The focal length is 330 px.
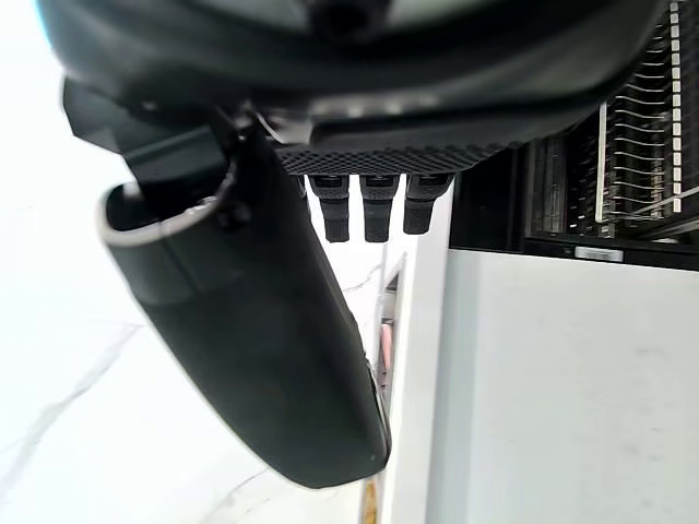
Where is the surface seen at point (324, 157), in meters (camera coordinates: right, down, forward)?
(-0.007, -0.025, 0.075)

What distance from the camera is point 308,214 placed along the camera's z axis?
0.205 ft

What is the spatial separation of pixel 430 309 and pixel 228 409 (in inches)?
14.67

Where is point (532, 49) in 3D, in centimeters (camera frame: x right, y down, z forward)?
(2.4, -3.0, 4.5)

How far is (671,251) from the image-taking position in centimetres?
46.1

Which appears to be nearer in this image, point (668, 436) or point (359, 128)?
point (359, 128)

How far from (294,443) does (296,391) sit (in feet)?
0.047

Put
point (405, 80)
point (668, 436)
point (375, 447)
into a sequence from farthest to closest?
point (668, 436) → point (375, 447) → point (405, 80)

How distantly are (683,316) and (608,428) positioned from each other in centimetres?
18.8

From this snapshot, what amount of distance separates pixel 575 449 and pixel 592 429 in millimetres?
34

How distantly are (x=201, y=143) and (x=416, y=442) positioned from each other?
16.51 inches

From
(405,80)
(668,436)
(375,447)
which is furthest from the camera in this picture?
(668,436)

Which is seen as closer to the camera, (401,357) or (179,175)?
(179,175)

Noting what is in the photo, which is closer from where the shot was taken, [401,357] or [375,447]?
[375,447]

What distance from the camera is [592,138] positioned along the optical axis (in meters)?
0.504

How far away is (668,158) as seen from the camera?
1.556 feet

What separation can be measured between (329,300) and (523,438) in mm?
470

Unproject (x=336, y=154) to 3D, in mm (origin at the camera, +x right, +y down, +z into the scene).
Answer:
(-4, -25, 72)

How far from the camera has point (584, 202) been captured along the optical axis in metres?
0.488

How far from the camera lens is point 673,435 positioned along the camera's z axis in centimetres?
41.8

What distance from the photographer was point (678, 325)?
440 mm

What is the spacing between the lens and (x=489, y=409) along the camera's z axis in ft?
1.393

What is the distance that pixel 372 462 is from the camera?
8.0cm
